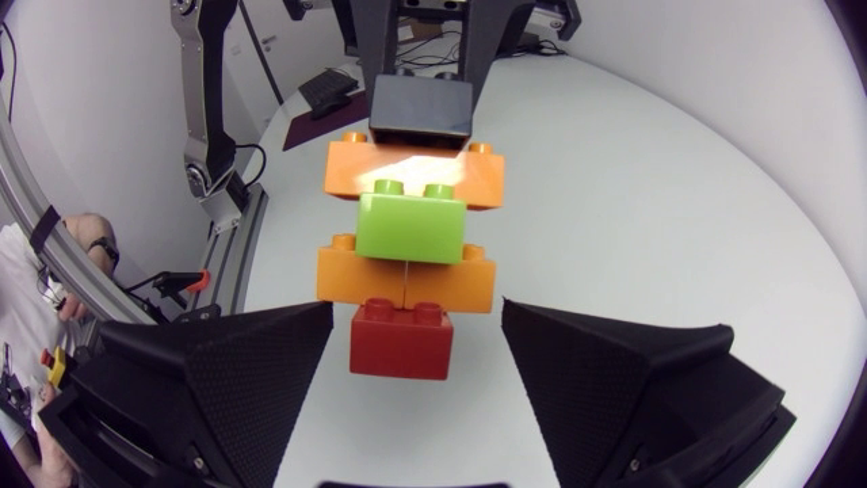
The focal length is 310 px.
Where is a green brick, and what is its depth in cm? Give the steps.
Position in the image: (411, 225)
Edges: (357, 216), (464, 226)
Size in pixels = √((464 - 357)² + (226 - 216)²) = 107 px
Real size ≈ 3.1 cm
Depth = focal length · real size / size in pixels = 310 · 3.1 / 107 = 9.0 cm
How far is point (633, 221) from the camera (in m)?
0.301
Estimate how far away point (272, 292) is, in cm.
35.3
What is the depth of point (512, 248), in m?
0.320
